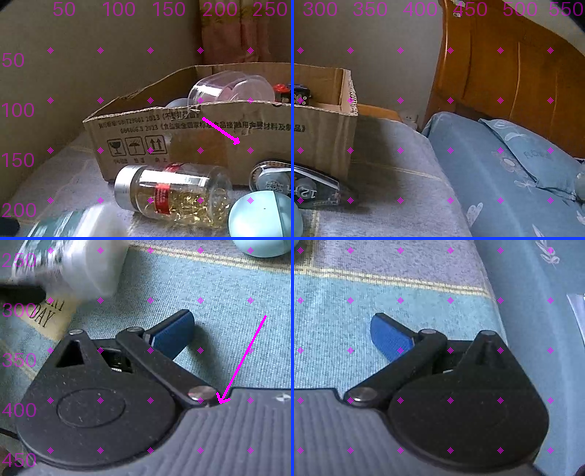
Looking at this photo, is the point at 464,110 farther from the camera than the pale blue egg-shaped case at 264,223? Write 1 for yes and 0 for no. 1
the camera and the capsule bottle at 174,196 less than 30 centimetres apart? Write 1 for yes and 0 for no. 1
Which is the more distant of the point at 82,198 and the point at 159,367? point at 82,198
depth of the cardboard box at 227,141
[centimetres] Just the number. 19.7
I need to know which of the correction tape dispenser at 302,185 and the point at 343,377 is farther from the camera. correction tape dispenser at 302,185
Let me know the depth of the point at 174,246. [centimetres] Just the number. 19.0
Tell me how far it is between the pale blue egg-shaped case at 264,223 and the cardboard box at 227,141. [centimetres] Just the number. 7.7
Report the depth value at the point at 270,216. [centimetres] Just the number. 17.9
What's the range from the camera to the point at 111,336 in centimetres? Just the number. 13.9
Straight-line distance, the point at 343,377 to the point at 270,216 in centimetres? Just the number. 11.0
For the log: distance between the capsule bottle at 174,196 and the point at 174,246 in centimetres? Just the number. 3.7
